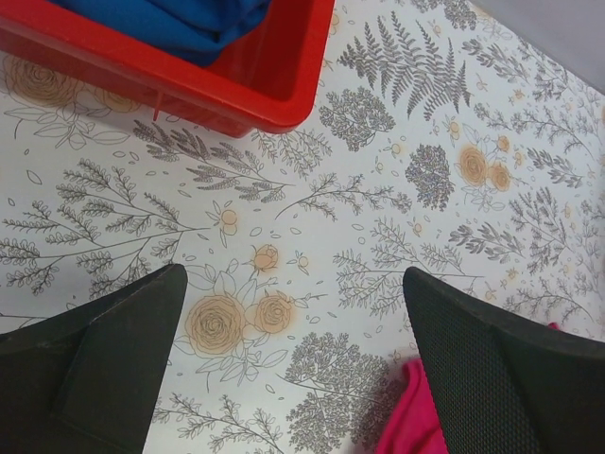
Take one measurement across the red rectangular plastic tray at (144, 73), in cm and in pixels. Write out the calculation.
Physical size ≈ 15.6 cm
Edges: (51, 68), (319, 68)
Size in pixels = 319 − 51 = 268 px
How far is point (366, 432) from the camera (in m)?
0.283
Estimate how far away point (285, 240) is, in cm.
27.0
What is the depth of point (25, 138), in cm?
20.7
